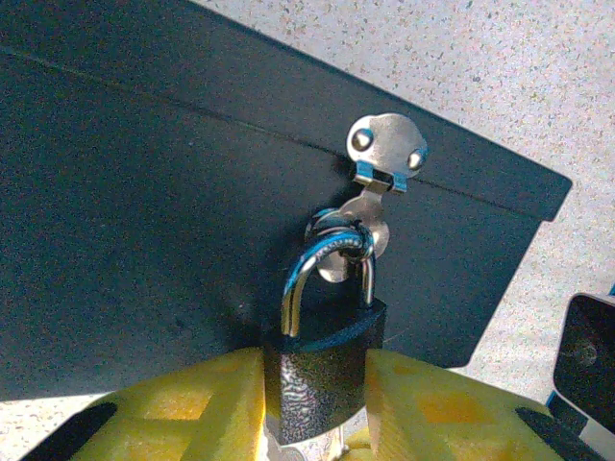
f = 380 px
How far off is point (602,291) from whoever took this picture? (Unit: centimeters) Approximately 48.2 cm.
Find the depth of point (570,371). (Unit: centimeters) Approximately 13.9 cm.
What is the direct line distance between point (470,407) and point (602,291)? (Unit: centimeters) Approximately 55.0 cm.
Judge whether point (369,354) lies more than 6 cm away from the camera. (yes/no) Yes.
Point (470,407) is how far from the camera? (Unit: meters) Approximately 0.065 m.
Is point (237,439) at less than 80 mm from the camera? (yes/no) Yes.
